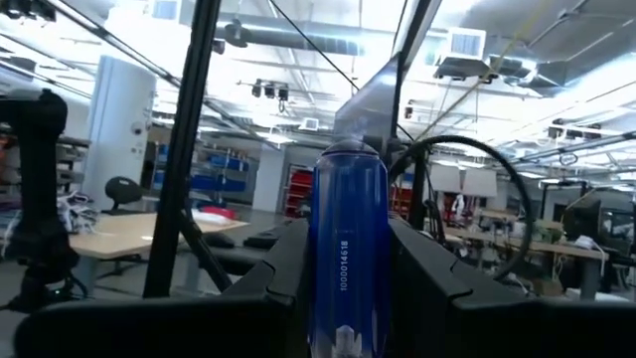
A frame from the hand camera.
1. Point (133,146) — depth?
[A] 3.68 metres
[B] 1.52 metres
[C] 2.36 metres
[D] 0.97 metres
[A] 3.68 metres
2. Point (500,129) — depth?
[A] 2.79 metres
[B] 4.79 metres
[B] 4.79 metres
3. Point (479,60) — depth?
[A] 3.16 metres
[B] 4.60 metres
[A] 3.16 metres
4. Point (233,80) — depth?
[A] 4.76 metres
[B] 7.65 metres
[A] 4.76 metres
5. Point (318,177) — depth?
[A] 0.09 metres
[B] 0.16 metres
[A] 0.09 metres
6. Point (380,188) — depth?
[A] 0.15 metres
[B] 0.25 metres
[C] 0.09 metres
[D] 0.41 metres
[C] 0.09 metres
